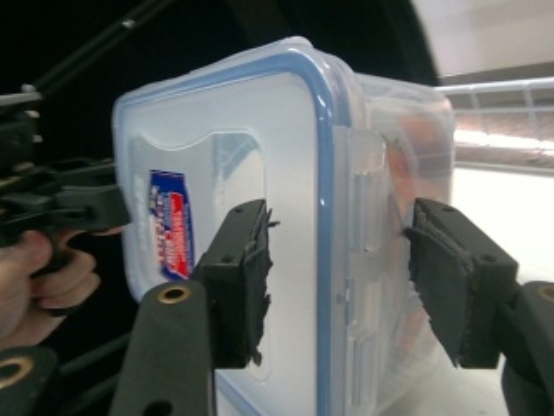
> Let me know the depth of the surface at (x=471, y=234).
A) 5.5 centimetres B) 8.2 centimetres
B
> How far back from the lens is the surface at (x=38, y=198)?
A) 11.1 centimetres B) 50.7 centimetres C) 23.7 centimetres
C
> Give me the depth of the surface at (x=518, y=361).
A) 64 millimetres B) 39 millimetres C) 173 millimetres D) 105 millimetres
A
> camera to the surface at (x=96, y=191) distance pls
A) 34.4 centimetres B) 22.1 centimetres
B
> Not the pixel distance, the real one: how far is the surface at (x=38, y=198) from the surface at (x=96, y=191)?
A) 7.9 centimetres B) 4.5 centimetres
B
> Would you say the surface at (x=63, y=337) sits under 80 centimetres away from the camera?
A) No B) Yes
A
